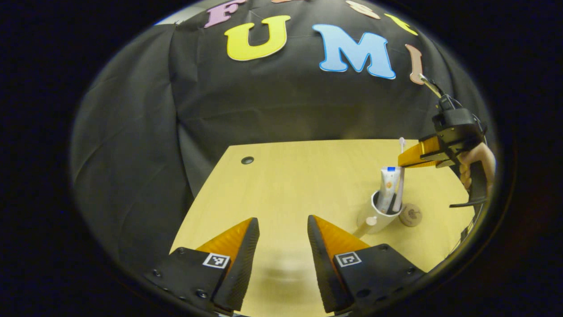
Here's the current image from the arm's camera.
Depth of pixel (225, 131) from the viewer?
=> about 73.3 cm
distance the white plastic cup at pixel (380, 215) and the white printed toothpaste tube at pixel (386, 188)
=> about 7.0 cm
Estimate the camera's range to the pale wooden bench at pixel (287, 184).
=> about 48.1 cm
Depth to pixel (163, 125), please.
=> about 59.2 cm
depth check: the white printed toothpaste tube at pixel (386, 188) vs pixel (255, 180), which is farther
=> pixel (255, 180)
